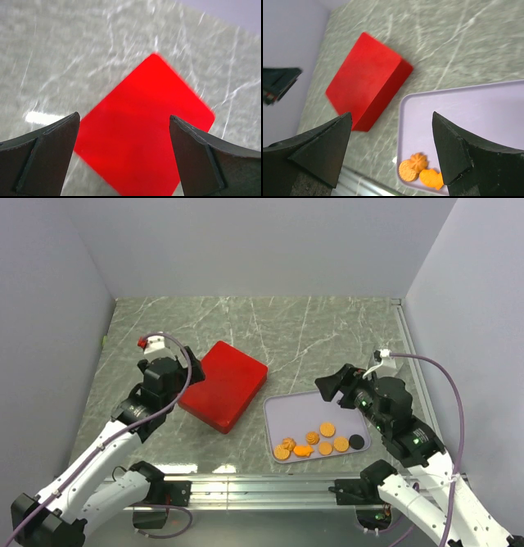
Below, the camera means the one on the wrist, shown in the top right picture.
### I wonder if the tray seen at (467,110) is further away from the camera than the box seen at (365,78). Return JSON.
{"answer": false}

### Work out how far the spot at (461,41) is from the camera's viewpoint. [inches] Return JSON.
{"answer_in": 15}

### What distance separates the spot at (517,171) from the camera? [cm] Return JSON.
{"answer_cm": 5}

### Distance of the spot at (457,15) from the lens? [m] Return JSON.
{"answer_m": 0.41}

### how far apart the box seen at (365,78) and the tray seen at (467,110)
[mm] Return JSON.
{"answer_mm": 275}

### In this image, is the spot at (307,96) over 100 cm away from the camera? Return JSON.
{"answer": false}

